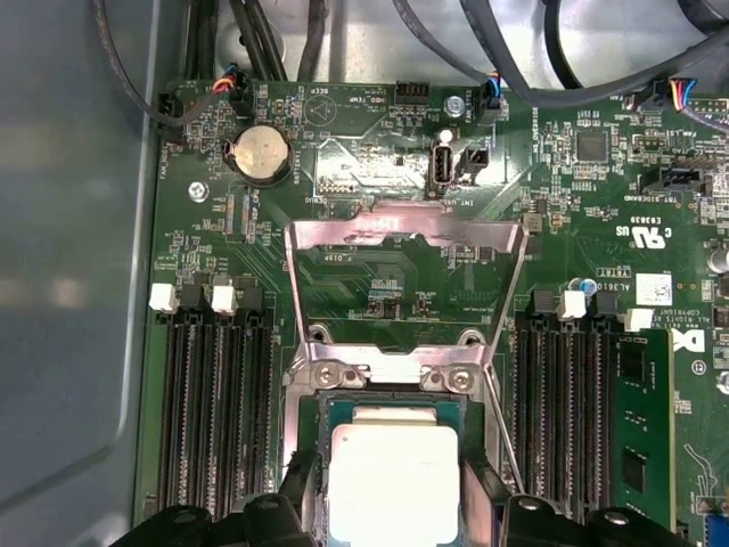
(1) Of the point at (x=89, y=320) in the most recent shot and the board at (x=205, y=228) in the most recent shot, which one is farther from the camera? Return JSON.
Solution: {"answer": "board at (x=205, y=228) in the most recent shot"}
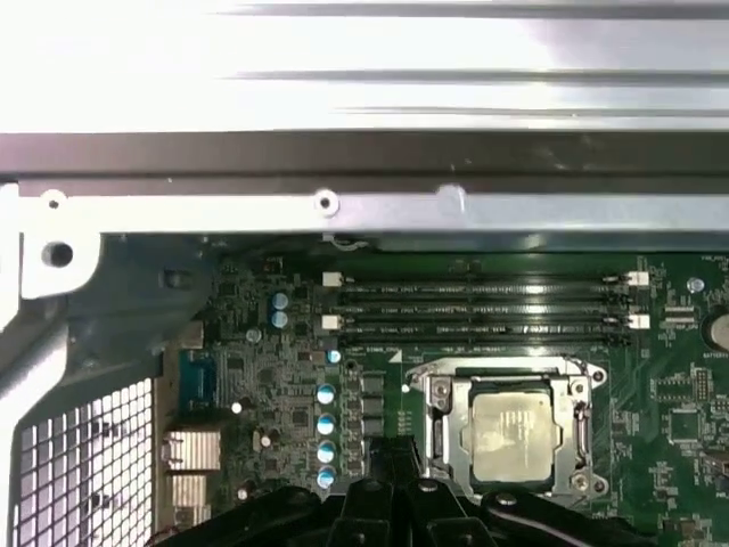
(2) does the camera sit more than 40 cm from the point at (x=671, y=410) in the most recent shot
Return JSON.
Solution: {"answer": false}
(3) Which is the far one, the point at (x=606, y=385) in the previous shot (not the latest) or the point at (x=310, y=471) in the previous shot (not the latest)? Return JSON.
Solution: {"answer": "point at (x=606, y=385) in the previous shot (not the latest)"}
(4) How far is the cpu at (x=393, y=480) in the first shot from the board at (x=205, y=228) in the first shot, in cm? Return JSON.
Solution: {"answer_cm": 11.0}
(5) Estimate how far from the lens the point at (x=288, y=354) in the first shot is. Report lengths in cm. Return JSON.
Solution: {"answer_cm": 16.2}
